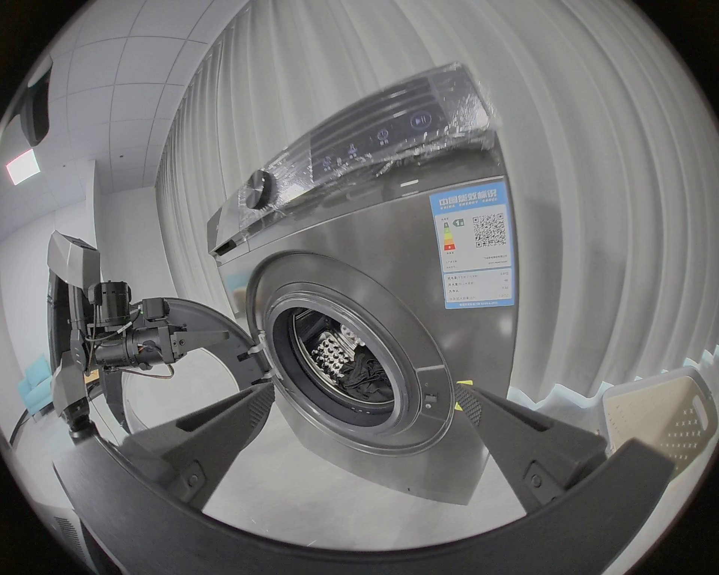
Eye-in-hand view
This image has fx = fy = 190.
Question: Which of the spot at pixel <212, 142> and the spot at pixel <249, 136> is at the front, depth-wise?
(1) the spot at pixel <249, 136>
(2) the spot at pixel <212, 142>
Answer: 1

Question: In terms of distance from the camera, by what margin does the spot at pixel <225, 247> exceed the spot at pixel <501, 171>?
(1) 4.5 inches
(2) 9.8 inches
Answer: 2

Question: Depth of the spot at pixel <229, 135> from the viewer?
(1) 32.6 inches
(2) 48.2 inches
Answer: 1

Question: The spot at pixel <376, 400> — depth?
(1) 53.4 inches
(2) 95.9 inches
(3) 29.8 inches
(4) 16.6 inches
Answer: 4

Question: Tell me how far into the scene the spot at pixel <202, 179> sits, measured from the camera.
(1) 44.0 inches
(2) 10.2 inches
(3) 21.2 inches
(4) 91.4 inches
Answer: 1

